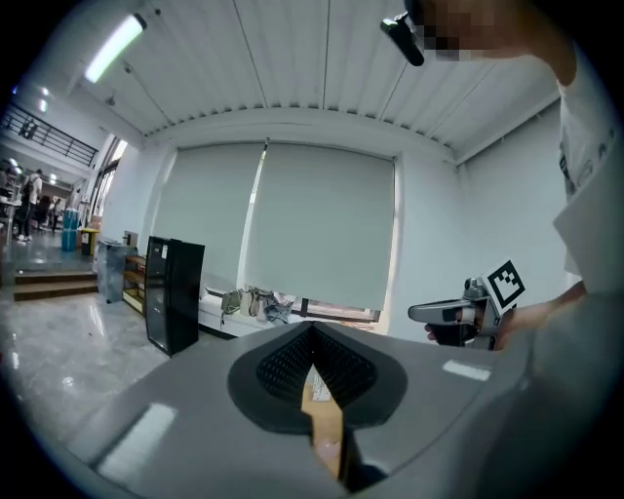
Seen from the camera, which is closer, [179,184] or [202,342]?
[202,342]

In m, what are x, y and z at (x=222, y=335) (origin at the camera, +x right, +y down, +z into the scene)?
(-1.029, 1.030, 1.411)

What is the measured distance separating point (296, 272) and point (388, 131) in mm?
2103

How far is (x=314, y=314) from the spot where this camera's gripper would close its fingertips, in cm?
178.5

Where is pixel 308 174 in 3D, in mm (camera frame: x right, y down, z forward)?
(-32, -911, 1725)

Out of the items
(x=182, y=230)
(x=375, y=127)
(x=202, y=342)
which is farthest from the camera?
(x=182, y=230)

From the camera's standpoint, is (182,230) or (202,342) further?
(182,230)

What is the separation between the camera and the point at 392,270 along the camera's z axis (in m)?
1.566

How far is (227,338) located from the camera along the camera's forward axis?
1.406m

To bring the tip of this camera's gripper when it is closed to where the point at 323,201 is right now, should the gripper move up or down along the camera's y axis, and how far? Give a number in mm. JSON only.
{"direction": "up", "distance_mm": 606}

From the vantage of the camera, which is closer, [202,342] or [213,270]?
[202,342]

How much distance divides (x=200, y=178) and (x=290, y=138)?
1.448m

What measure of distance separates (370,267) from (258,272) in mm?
1314

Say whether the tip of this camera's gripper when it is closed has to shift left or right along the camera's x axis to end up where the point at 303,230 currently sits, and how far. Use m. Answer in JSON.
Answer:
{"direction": "left", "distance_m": 0.094}

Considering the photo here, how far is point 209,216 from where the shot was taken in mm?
1741

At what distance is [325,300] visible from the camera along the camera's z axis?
1.619 metres

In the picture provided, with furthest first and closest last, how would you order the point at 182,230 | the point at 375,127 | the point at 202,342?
the point at 182,230 > the point at 375,127 > the point at 202,342

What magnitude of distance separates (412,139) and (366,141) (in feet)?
2.088

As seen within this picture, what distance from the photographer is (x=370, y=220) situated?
1.658 metres

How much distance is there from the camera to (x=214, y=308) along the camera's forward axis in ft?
4.705

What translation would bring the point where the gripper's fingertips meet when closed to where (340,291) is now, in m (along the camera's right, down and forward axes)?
(0.330, 0.453, 1.509)

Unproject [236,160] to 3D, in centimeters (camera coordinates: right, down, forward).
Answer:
(-106.2, -124.6, 178.0)

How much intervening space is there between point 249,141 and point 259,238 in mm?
1480

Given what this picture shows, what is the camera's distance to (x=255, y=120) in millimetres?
1497

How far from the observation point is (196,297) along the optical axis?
1.220 metres

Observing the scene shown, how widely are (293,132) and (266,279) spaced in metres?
1.920

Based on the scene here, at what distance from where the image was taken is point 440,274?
139.7 centimetres
